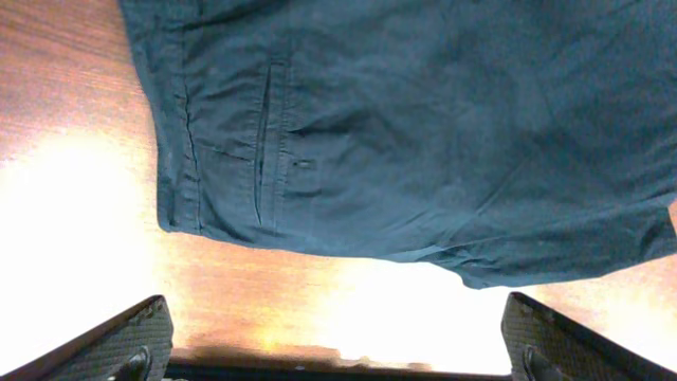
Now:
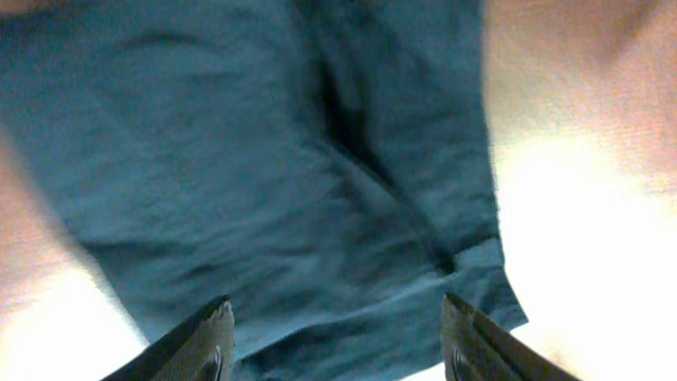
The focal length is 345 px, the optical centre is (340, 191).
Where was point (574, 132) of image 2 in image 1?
out of view
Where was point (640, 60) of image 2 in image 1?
out of view
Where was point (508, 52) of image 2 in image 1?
out of view
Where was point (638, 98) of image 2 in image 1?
out of view
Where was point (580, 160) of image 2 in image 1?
out of view
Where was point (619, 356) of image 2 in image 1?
[644, 307]
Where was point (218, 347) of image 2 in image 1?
on the gripper
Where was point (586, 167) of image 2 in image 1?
out of view
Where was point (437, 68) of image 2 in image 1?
out of view
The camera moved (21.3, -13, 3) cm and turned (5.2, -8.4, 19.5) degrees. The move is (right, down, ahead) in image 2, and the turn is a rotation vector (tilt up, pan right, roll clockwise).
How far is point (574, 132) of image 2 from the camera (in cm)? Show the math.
Same point in image 1: out of view, so can't triangulate
Estimated depth ≈ 26.5 cm
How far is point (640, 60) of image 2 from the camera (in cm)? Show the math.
Same point in image 1: out of view, so can't triangulate
Estimated depth ≈ 25.3 cm
